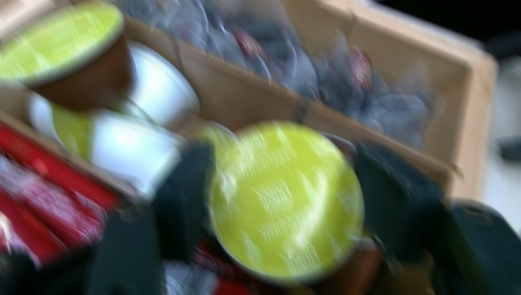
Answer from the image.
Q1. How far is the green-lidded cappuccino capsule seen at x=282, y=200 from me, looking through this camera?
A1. 3.1 inches.

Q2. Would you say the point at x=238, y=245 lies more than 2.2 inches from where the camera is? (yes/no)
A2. Yes.

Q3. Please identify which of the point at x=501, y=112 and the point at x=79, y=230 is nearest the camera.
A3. The point at x=79, y=230.

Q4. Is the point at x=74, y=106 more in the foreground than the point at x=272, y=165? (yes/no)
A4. No.

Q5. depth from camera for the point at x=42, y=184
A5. 3.9 inches.

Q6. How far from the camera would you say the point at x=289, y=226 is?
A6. 2.9 inches.

